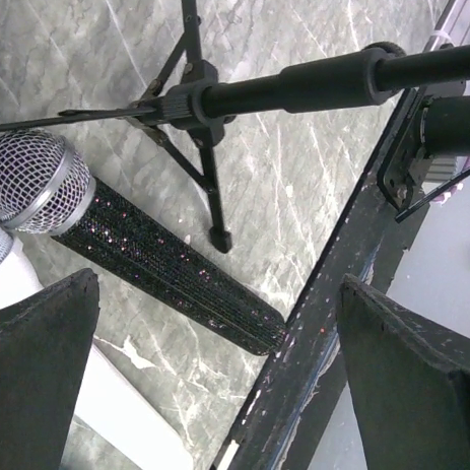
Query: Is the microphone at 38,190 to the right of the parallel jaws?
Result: No.
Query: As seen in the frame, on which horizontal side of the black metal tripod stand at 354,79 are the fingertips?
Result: Left.
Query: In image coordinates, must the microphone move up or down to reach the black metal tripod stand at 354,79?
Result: Up.
